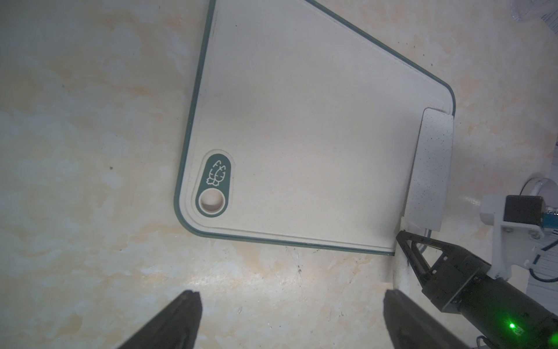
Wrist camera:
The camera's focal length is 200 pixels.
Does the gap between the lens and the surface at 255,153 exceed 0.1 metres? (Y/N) Y
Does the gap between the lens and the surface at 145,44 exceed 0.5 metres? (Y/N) N
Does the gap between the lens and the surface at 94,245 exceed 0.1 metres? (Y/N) Y
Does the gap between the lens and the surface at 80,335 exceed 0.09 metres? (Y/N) Y
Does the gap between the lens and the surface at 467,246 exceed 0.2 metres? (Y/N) Y
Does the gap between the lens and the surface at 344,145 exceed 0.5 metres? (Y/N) N
